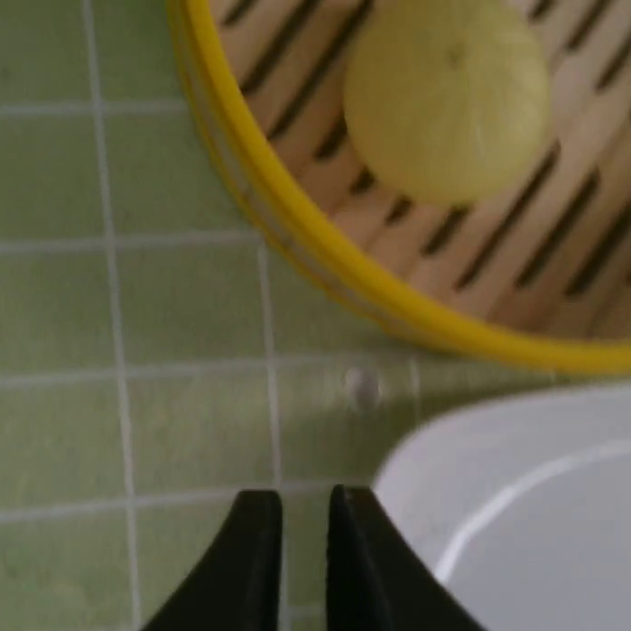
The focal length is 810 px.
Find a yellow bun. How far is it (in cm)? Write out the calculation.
Position in the image: (447, 100)
Opposite edges: (343, 105), (551, 105)
Size in pixels = 551 - 343 = 208 px
Physical size ≈ 5.6 cm
Distance = focal length * physical size / size in pixels = 810 * 5.6 / 208 = 21.8 cm
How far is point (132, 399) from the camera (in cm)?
26.7
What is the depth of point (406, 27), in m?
0.215
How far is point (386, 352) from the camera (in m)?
0.278
